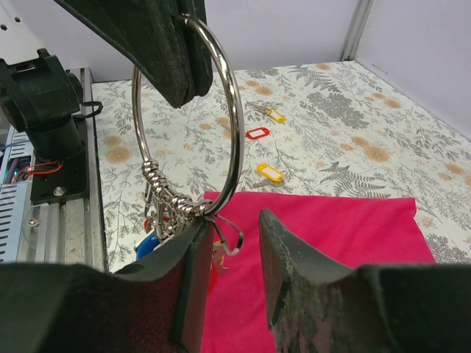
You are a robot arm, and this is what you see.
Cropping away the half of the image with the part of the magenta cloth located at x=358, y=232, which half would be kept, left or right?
left
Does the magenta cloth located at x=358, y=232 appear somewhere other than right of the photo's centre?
no
